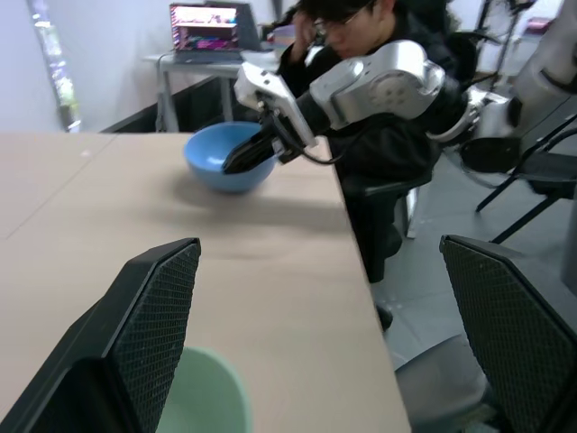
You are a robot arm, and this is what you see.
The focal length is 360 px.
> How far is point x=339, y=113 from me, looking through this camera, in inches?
14.9 inches.
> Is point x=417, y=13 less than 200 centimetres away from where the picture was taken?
Yes.
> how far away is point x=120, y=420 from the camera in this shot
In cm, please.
6.1 centimetres.
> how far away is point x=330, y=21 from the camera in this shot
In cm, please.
62.2 centimetres.
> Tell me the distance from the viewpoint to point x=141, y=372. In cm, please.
6.5 centimetres.
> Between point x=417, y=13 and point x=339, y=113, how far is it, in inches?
26.1 inches.
